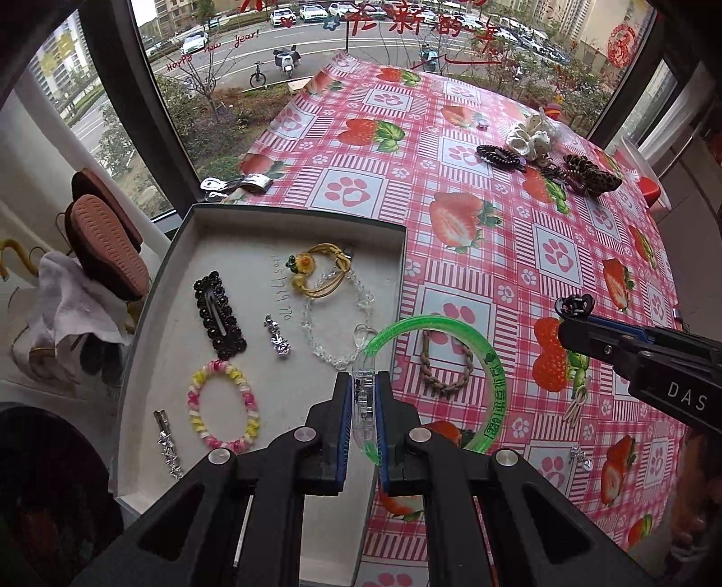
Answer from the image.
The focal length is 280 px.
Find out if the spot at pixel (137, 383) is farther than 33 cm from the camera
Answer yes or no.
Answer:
no
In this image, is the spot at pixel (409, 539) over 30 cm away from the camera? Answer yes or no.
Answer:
no
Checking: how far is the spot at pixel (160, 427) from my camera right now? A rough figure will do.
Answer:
roughly 17 cm
